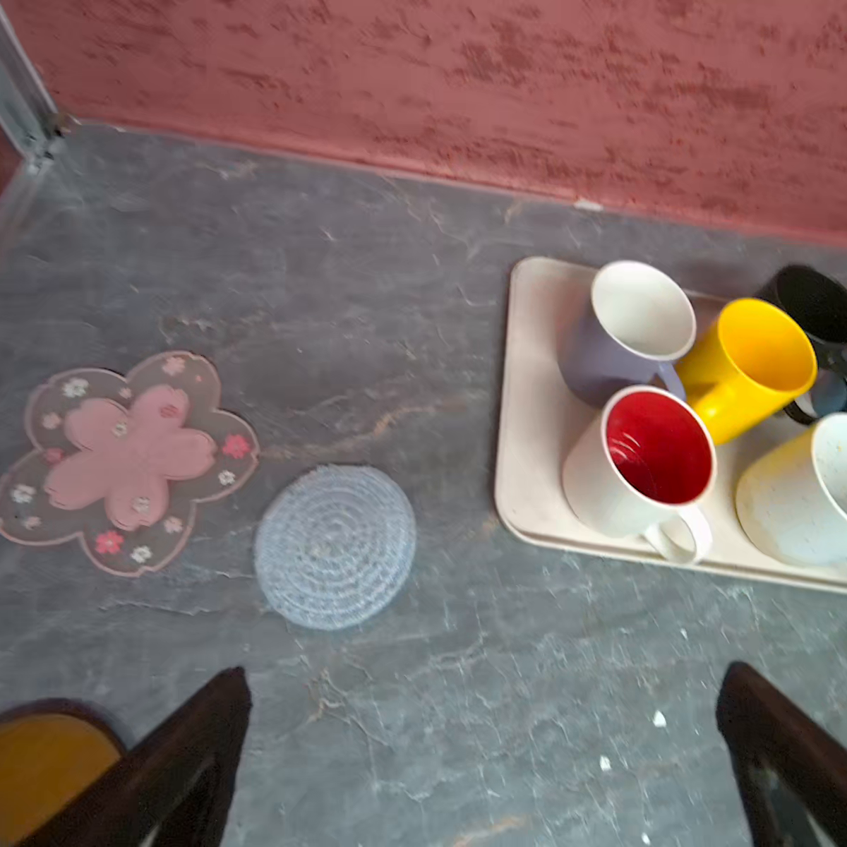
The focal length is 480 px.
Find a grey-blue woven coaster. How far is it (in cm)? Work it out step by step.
Pixel: (335, 545)
Edge pixels: (253, 547), (416, 547)
Size in the image = 416 − 253 = 163 px
True size ≈ 10.8 cm
Distance from the camera = focal length × true size ÷ size in the image = 480 × 10.8 ÷ 163 = 31.8 cm
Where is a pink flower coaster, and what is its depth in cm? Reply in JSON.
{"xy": [125, 457], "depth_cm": 32.9}
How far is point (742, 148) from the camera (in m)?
0.52
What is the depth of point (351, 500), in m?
0.34
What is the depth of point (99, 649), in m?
0.28
